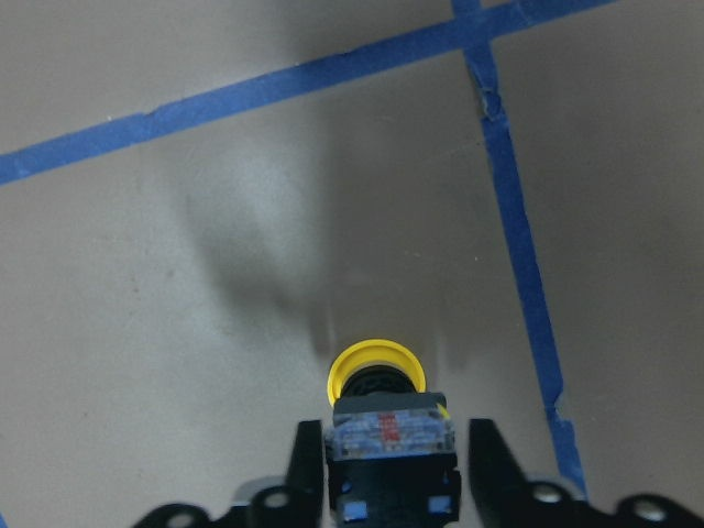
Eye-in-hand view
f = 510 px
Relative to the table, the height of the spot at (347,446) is 2.6 inches.
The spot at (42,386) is 0.0 inches above the table.
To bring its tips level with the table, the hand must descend 1.9 inches.
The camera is 7.6 inches above the table.
